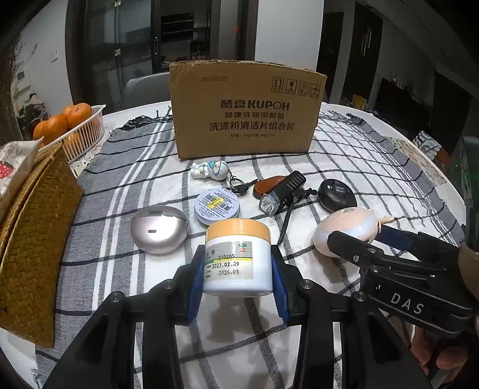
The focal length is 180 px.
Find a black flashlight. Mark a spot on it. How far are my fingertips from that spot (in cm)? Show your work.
Where the fingertips would meet: at (237, 251), depth ≈ 13.1 cm
Black flashlight: at (280, 196), depth ≈ 19.9 cm
Ahead = object depth − fingertip depth = 19.9 − 13.1 = 6.8 cm
Right of the fingertips ≈ 4.7 cm
Down from the fingertips ≈ -4.3 cm
Straight-line distance = √(ahead² + right² + down²) = √(6.8² + 4.7² + (-4.3)²) = 9.3 cm
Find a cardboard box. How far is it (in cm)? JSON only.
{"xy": [230, 107], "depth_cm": 23.1}
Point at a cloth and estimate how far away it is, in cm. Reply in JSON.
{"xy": [238, 343], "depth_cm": 11.7}
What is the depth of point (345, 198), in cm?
20.5
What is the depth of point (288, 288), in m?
0.074
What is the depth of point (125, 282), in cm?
14.4
